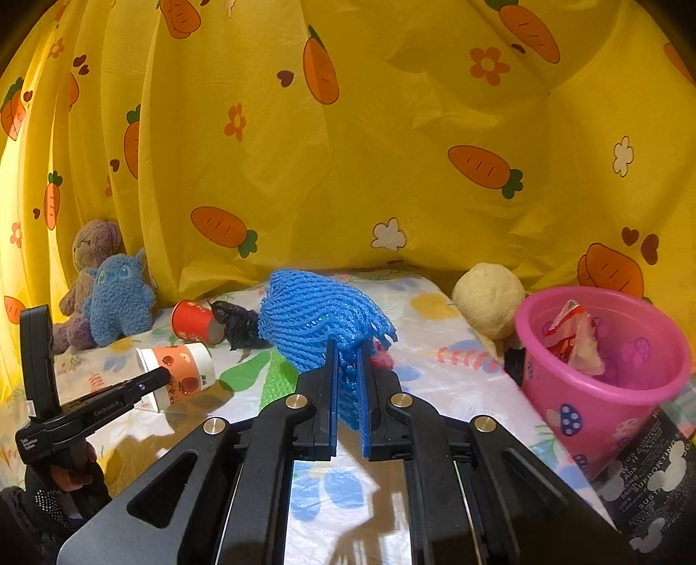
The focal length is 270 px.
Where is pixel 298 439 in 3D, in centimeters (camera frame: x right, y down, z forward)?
(-1.4, 4.4, 6.7)

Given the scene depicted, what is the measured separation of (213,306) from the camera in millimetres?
365

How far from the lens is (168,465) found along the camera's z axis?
46 mm

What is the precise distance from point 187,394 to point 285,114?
420mm

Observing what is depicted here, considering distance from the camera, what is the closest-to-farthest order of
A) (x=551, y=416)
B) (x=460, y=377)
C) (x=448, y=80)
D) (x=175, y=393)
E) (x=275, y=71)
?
(x=551, y=416) → (x=175, y=393) → (x=460, y=377) → (x=275, y=71) → (x=448, y=80)

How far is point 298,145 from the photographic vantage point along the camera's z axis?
1.270ft

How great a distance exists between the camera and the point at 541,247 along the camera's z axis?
0.477 meters

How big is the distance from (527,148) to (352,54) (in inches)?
15.53

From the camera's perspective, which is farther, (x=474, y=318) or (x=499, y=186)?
(x=499, y=186)

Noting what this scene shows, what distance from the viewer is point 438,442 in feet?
0.199

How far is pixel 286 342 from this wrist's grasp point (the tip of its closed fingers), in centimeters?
6.4

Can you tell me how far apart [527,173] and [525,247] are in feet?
0.548

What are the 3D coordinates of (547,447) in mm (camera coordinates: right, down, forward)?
(182, 147, 156)

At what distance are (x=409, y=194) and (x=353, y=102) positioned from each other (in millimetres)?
194

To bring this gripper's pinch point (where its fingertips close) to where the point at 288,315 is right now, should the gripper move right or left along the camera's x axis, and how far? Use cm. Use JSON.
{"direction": "left", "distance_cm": 4.1}

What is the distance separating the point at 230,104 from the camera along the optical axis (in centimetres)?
41.9

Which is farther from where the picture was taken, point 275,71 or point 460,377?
point 275,71

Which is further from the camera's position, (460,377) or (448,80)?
(448,80)

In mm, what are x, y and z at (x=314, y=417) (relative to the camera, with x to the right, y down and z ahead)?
(-10, 40, 74)

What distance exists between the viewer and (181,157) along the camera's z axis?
44.5 cm

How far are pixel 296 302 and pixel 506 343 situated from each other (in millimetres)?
457

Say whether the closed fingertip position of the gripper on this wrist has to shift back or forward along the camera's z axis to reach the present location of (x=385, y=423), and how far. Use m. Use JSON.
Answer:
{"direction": "back", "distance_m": 0.056}

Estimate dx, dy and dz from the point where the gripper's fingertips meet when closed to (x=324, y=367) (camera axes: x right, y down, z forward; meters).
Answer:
(-0.009, -0.006, -0.033)

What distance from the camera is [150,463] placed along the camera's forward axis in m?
0.183

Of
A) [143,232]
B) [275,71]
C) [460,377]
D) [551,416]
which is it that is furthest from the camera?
[143,232]

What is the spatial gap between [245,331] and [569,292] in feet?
1.523

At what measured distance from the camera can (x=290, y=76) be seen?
32.3cm
